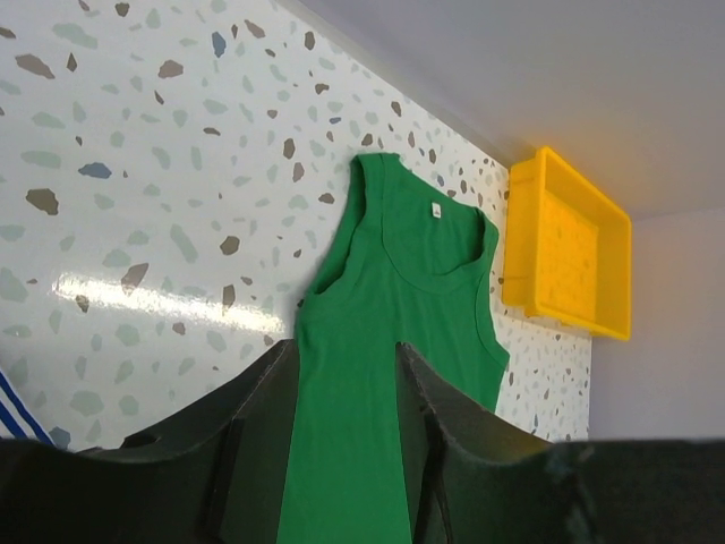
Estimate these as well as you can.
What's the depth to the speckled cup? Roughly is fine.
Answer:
no speckled cup in this image
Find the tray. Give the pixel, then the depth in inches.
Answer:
(566, 249), 32 inches
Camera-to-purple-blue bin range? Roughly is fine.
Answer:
not visible
